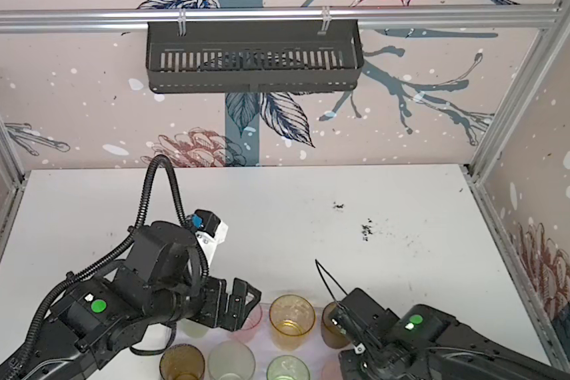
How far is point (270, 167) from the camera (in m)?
1.249
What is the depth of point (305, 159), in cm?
124.8
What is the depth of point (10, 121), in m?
1.150
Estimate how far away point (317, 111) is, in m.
1.149
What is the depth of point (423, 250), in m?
1.076
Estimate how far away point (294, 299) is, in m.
0.888
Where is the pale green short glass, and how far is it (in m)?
(192, 329), 0.939 m
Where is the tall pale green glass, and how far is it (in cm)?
(231, 363), 81.6 cm
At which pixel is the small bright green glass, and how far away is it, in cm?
(288, 377), 87.4 cm
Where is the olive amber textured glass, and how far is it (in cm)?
(183, 369), 85.4 cm
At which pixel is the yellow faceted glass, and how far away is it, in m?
(289, 319), 0.941 m
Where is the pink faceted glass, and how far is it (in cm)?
(256, 318), 88.0 cm
